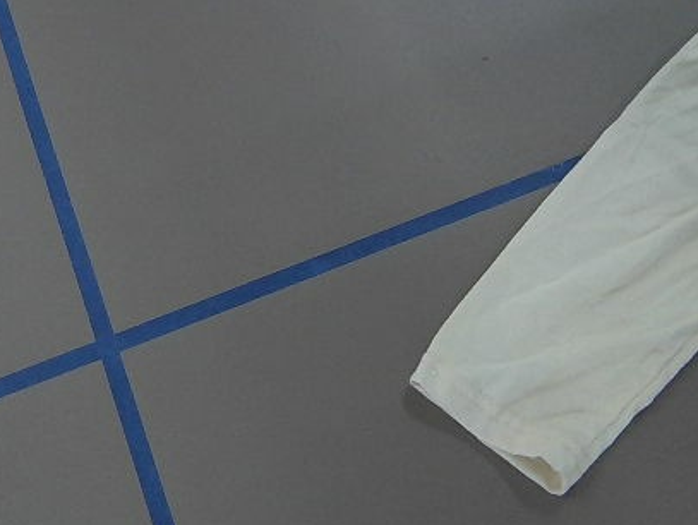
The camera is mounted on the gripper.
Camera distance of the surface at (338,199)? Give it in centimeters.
44.1 centimeters

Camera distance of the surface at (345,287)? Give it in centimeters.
43.0 centimeters

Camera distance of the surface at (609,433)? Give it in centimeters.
41.6 centimeters

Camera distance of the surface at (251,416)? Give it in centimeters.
41.0 centimeters

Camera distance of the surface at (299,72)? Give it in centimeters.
45.9 centimeters

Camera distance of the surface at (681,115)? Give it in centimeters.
46.1 centimeters

